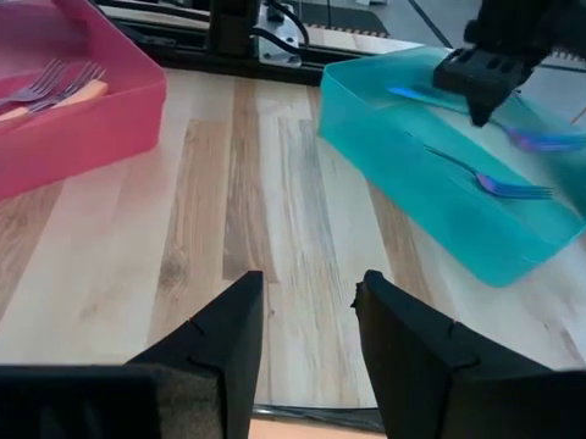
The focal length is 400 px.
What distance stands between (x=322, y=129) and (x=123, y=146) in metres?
0.197

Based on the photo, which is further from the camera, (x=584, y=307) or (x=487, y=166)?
(x=487, y=166)

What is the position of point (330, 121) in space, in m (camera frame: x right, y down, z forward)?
(0.037, -0.099, 0.403)

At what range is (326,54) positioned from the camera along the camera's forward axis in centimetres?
52.2

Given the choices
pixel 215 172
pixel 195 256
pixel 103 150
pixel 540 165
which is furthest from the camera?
pixel 540 165

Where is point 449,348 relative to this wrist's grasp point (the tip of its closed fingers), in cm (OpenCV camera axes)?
(2.0, 0.2, -4.5)

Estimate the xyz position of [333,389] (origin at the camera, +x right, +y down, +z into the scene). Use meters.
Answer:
(0.025, 0.104, 0.243)

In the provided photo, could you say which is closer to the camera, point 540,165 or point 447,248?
point 447,248

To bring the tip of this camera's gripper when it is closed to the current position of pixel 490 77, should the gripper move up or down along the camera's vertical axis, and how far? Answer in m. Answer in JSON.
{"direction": "up", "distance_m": 0.123}

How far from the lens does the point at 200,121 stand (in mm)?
402

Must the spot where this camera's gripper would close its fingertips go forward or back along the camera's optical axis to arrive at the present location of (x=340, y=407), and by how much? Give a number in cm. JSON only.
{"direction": "forward", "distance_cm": 12.6}

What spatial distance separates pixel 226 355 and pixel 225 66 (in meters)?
0.458

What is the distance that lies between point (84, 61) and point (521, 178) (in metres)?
0.479

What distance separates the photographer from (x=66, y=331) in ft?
0.762

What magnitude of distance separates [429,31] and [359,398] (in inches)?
137.02

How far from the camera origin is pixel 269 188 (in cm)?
35.4

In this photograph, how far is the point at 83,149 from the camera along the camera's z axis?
1.006 ft

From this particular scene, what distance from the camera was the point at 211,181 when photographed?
0.346 metres

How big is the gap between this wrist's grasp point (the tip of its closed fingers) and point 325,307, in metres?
0.178

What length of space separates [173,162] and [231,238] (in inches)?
3.91

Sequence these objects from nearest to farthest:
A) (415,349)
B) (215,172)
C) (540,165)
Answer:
(415,349) → (215,172) → (540,165)

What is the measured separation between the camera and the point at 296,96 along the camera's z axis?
47.0 centimetres

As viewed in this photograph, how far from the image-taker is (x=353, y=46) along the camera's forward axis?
0.591m

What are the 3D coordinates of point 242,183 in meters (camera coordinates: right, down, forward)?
(-0.045, -0.032, 0.351)

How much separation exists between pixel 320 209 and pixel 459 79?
14.7 centimetres

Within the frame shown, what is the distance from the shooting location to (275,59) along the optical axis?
0.480 meters

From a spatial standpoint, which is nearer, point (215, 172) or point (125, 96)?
point (125, 96)
